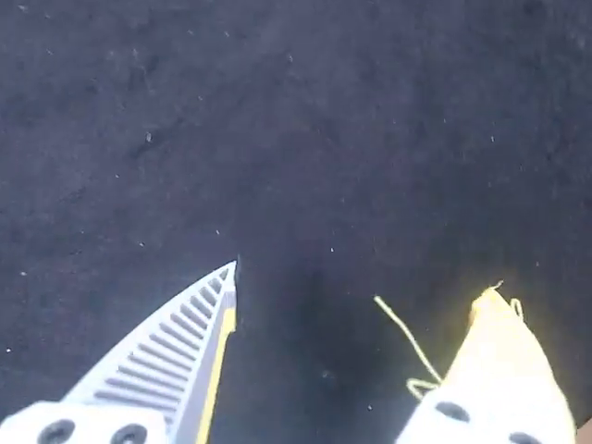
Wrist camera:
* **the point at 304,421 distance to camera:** 180 mm
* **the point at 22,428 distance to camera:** 68 mm
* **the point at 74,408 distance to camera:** 72 mm
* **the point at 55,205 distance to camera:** 166 mm
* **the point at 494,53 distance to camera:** 176 mm
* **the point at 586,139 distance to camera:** 183 mm
